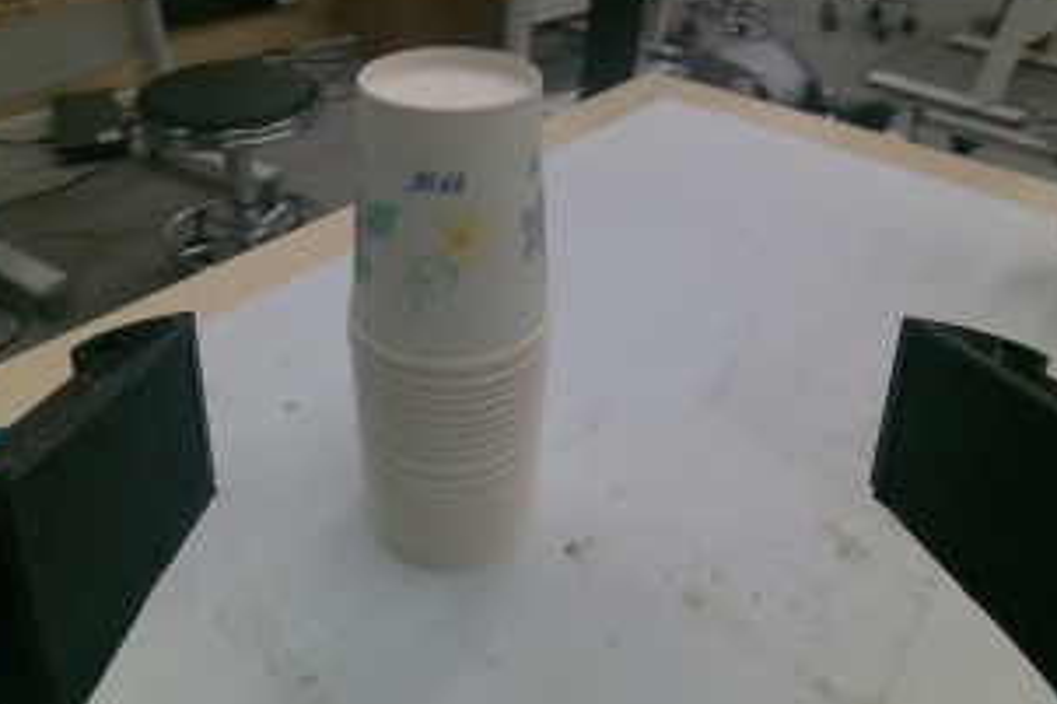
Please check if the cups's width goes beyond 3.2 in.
no
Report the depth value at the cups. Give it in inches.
about 9.2 in
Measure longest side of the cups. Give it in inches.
about 7.6 in
